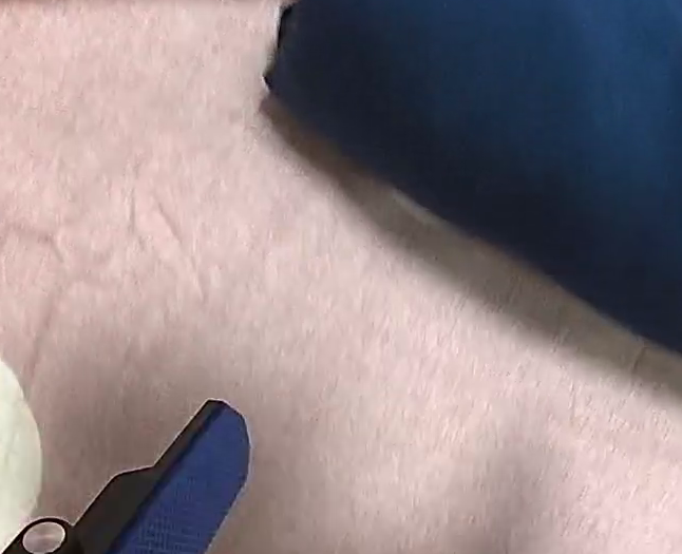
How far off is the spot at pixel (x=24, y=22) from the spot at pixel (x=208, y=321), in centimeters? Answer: Around 11.3 cm.
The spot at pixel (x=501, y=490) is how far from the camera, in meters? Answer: Roughly 0.183 m from the viewpoint.
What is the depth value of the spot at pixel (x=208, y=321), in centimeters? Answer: 18.0 cm from the camera.
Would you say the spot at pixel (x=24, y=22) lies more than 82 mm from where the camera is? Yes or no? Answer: yes
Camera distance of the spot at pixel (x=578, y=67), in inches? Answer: I'd say 4.9 in.
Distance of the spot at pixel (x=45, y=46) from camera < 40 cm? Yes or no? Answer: yes
